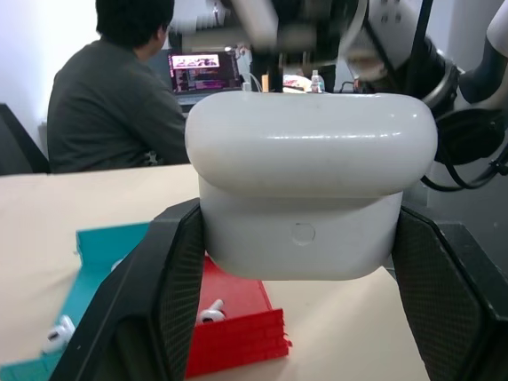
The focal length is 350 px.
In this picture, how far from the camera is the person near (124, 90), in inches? 33.8in.
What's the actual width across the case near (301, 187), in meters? 0.050m.
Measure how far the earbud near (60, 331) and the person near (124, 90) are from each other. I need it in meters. 0.753m.
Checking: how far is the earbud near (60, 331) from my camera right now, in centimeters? 22.6cm.
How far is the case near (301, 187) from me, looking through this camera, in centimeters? 7.6cm.
